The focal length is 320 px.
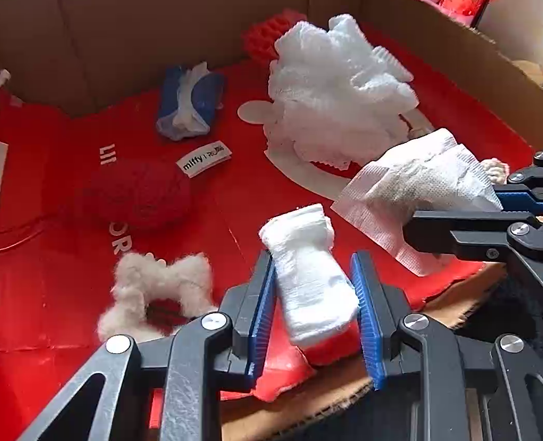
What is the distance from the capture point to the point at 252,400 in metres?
0.110

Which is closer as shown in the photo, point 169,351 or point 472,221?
point 169,351

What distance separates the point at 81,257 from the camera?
16.3cm

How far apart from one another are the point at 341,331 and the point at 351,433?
0.063 meters

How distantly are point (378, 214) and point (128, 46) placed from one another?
0.223 m

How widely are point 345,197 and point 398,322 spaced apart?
77mm

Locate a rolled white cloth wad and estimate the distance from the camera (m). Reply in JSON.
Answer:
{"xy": [308, 268], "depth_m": 0.112}

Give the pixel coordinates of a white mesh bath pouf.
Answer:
(342, 92)

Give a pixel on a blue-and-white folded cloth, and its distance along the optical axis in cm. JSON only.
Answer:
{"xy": [188, 102], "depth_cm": 20.7}

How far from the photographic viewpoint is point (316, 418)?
9.1 cm

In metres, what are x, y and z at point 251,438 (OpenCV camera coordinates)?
(-0.009, 0.072, 0.088)

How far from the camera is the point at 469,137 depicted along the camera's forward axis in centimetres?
21.3

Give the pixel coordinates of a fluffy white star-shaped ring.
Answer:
[160, 289]

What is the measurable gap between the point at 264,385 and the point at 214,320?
0.049 metres

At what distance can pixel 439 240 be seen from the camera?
0.114 meters

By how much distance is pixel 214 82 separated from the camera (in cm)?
22.8

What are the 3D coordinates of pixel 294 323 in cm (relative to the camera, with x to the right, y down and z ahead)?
(0.7, 3.5, 10.4)

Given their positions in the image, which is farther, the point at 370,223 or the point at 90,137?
the point at 90,137

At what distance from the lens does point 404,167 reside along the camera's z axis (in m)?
0.122

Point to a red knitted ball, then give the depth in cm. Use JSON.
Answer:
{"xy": [134, 196], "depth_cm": 15.6}

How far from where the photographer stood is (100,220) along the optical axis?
0.179 metres

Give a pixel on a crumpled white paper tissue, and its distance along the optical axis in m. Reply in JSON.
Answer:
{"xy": [420, 175], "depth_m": 0.116}
